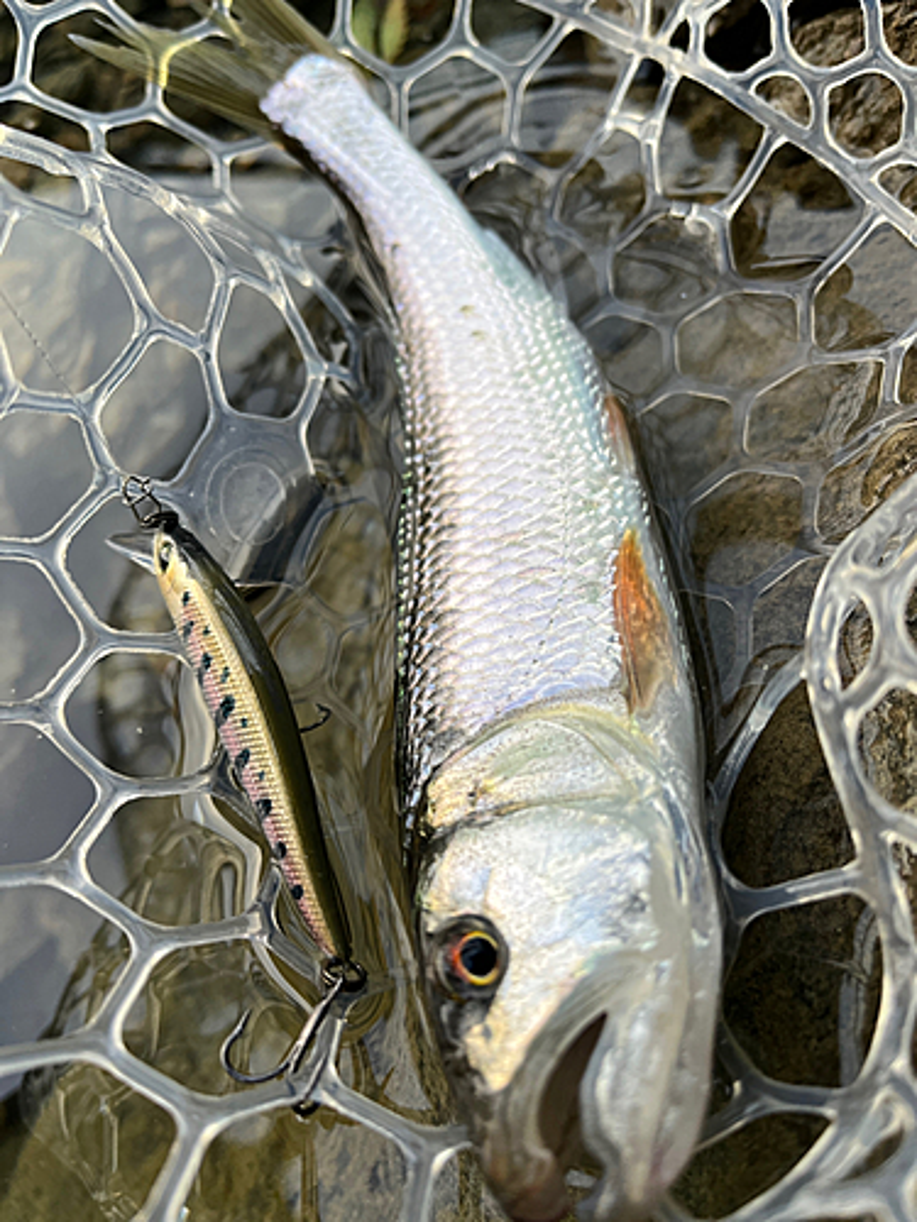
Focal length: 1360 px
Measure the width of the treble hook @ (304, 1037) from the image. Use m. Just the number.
0.011
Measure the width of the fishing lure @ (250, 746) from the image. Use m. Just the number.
0.009
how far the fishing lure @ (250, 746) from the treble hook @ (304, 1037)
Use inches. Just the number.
1.4
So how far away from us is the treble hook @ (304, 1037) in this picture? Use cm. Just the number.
15.7
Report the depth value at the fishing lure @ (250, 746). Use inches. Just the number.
6.5
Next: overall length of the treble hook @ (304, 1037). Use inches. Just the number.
0.8
